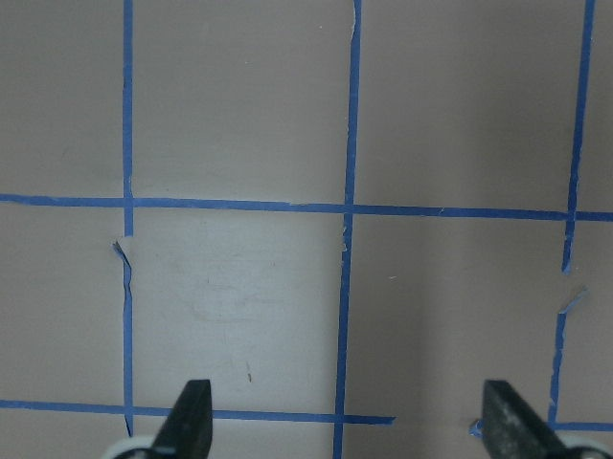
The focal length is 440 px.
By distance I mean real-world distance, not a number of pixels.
A straight line from the spot at pixel 119,174 to the spot at pixel 16,189 would be 11.5 centimetres long.
Measured from the camera, the spot at pixel 222,209 is 48.0 centimetres away.
Relative to the camera, the spot at pixel 472,334 sits at a depth of 49.2 centimetres.
Along the camera's viewing axis, the spot at pixel 16,189 is 48.0 centimetres out.
The distance from the camera to the spot at pixel 131,372 is 49.9 centimetres.
